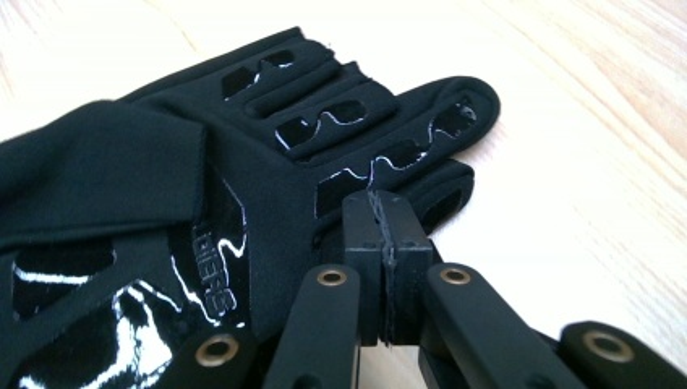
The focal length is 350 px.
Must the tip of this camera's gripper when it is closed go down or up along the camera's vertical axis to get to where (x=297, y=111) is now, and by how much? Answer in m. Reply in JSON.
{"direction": "up", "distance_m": 0.034}

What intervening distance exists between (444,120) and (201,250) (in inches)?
3.28

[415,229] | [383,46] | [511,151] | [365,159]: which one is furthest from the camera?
[383,46]

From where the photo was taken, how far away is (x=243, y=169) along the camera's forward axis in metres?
0.097

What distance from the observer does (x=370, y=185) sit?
10.1cm

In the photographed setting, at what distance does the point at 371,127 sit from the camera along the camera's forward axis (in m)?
0.115

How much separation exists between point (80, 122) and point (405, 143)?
9.0 centimetres

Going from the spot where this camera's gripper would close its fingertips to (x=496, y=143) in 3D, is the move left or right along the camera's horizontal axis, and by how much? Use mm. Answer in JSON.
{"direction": "right", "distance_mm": 50}

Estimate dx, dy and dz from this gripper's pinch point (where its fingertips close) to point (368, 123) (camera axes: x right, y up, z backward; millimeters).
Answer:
(-1, 29, 0)

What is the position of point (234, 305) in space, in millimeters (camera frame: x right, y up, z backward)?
(-27, -27, -86)

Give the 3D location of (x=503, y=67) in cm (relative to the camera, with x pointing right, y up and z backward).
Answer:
(6.8, 5.4, -15.0)

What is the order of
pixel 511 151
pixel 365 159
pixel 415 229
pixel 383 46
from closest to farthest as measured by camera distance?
pixel 415 229, pixel 365 159, pixel 511 151, pixel 383 46

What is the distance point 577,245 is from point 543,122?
0.164ft

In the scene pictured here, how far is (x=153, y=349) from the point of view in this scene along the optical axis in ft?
0.270

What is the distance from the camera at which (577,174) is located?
128mm

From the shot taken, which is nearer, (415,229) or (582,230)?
(415,229)

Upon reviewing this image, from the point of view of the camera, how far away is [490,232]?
0.392ft

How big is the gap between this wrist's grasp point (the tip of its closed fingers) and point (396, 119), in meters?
0.034

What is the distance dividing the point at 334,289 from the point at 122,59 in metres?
0.151

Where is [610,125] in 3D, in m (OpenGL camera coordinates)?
(0.105, 0.027, -0.137)

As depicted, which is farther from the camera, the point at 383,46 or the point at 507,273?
the point at 383,46

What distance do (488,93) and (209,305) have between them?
0.113m

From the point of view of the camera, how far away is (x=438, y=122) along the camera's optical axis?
0.376ft

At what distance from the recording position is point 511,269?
11.4cm

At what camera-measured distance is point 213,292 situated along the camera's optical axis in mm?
87
